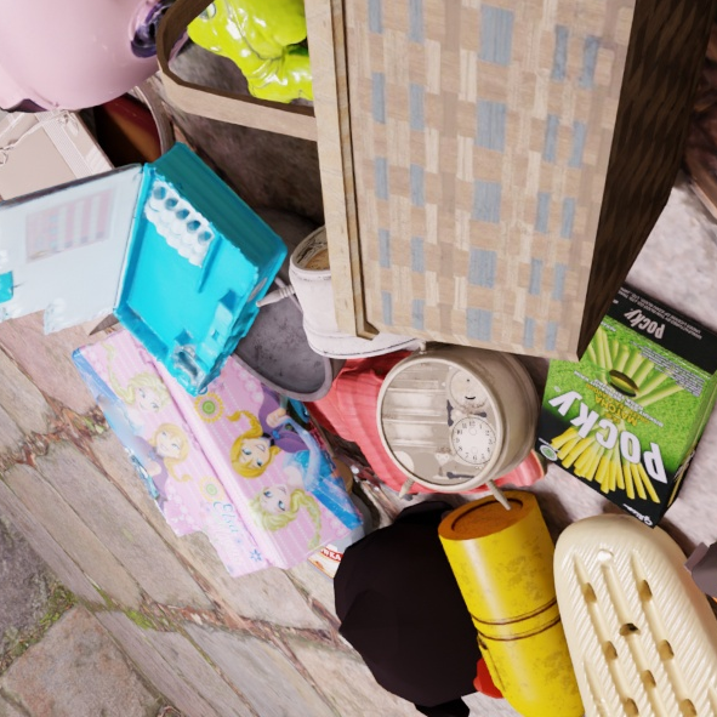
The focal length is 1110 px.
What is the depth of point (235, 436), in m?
0.84
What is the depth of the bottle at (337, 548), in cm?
98.2
